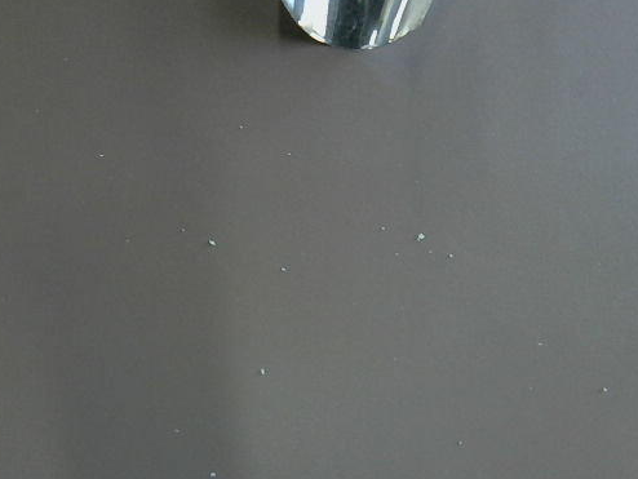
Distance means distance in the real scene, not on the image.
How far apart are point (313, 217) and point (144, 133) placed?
0.301 ft

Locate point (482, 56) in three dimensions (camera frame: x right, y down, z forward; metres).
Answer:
(0.077, -0.087, 0.288)

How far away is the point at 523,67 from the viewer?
11.37 inches

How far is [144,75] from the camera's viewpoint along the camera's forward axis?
28.4 centimetres

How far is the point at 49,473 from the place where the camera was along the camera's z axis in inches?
11.86

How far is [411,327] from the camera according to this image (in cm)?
29.9

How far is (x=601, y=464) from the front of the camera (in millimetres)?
308

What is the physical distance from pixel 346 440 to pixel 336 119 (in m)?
0.161

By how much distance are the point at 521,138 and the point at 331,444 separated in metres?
0.178

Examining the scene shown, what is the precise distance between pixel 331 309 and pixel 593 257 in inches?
5.14

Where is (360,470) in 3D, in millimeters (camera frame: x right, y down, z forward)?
(21, 118, 305)

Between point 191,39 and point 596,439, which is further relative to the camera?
point 596,439

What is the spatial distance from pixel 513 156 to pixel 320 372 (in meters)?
0.141

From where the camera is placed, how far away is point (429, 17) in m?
0.285

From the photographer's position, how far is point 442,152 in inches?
11.48

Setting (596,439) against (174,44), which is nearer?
(174,44)

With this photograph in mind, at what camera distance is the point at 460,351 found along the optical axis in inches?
11.84

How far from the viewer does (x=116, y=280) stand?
293 mm

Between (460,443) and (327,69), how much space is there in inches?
7.78

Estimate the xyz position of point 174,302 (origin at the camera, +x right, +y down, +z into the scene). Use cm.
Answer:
(-7.2, 3.2, 29.5)
